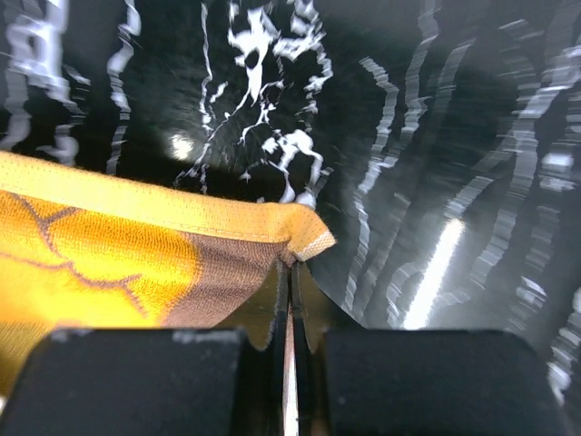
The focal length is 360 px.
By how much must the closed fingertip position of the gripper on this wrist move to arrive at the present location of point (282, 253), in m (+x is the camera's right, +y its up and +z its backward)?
(-0.003, 0.006, -0.004)

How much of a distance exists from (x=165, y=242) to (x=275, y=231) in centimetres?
5.4

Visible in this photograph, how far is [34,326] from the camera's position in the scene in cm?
18.8

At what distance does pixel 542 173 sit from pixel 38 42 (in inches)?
10.24

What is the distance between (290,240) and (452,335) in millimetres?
119

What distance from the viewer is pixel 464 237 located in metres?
0.192

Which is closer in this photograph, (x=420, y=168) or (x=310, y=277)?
(x=310, y=277)

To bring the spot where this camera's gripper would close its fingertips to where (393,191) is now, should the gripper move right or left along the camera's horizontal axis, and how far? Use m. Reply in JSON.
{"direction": "right", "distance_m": 0.054}

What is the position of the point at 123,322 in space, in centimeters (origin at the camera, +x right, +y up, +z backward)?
(-8.9, -5.2, -18.3)

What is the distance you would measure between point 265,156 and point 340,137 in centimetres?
3.9

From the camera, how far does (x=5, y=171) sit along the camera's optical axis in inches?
6.17

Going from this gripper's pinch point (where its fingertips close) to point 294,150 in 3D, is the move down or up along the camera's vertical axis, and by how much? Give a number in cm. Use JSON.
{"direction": "up", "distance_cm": 5.6}

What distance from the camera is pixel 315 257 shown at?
196mm

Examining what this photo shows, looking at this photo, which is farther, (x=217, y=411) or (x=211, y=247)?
(x=211, y=247)

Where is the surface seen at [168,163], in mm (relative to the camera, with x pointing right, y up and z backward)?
(-65, 30, -183)

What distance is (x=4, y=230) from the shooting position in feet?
0.541

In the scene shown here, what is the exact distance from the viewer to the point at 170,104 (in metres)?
0.176

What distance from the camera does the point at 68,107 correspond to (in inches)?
6.96

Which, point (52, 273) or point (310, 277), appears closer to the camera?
point (310, 277)

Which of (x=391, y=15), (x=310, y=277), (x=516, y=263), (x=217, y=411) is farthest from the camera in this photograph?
(x=516, y=263)

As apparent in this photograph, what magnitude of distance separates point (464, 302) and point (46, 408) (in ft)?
0.691

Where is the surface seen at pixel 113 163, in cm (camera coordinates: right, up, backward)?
(-9.4, 3.0, -18.4)

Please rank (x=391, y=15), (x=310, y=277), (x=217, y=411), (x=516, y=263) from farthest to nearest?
1. (x=516, y=263)
2. (x=391, y=15)
3. (x=310, y=277)
4. (x=217, y=411)

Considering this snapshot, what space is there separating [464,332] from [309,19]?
0.169 metres

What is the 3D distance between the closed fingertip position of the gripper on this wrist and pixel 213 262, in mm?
41

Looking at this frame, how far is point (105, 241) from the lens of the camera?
16.7 centimetres

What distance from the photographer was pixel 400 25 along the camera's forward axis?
0.166 m
